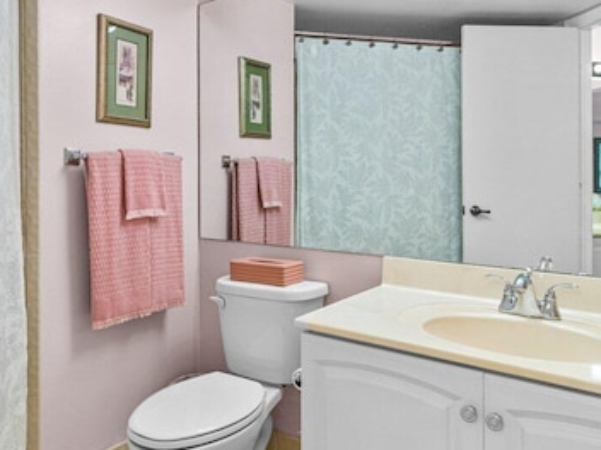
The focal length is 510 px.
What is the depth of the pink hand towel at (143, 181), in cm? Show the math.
Opposite edges: (142, 150), (145, 219)
Actual size ~ 26.6 cm
Apparent size = sqrt((145 - 142)**2 + (219 - 150)**2) = 69 px
Distance = focal length * actual size / apparent size = 510 * 26.6 / 69 = 196.6 cm
